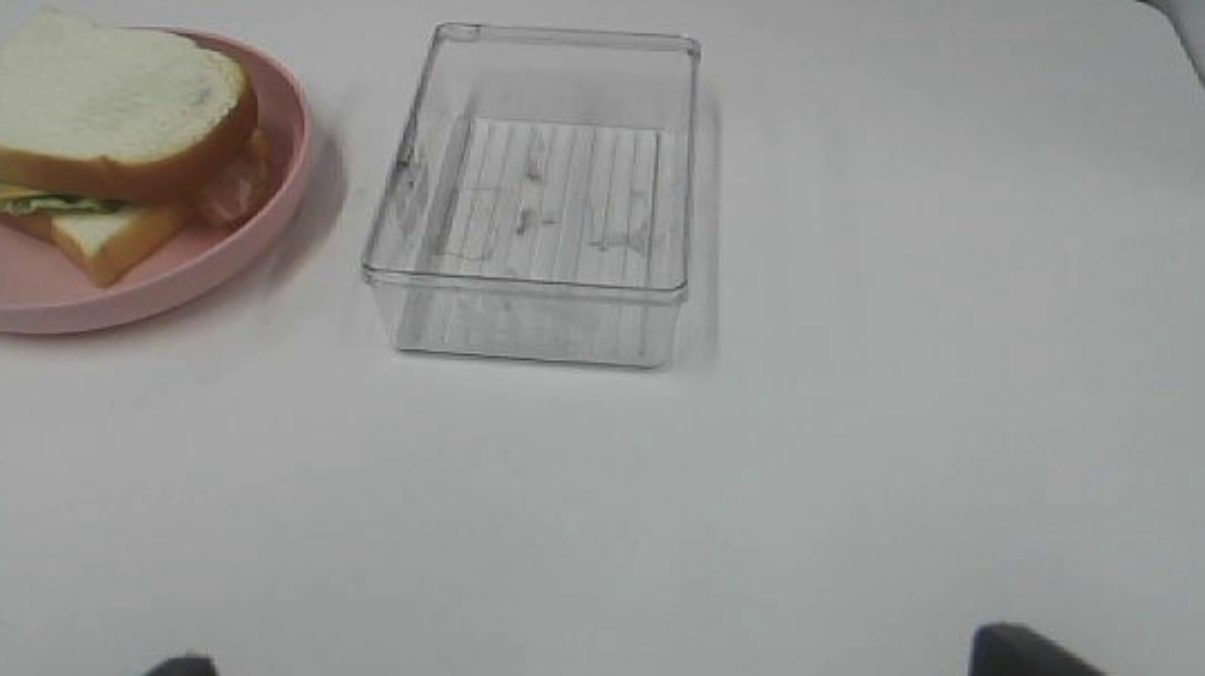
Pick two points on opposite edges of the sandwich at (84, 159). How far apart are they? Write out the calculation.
Actual span: about 11.5 cm
Edge pixels: (35, 235), (168, 34)
Apparent span = sqrt((168 - 35)^2 + (235 - 34)^2) = 241 px
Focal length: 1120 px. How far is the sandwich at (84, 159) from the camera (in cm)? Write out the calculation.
Depth = focal length * actual span / apparent span = 1120 * 11.5 / 241 = 53.4 cm
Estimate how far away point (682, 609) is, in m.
0.399
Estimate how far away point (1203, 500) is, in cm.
43.2
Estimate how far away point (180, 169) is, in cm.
48.8
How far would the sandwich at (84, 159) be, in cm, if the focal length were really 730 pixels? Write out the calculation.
Depth = focal length * actual span / apparent span = 730 * 11.5 / 241 = 34.8 cm
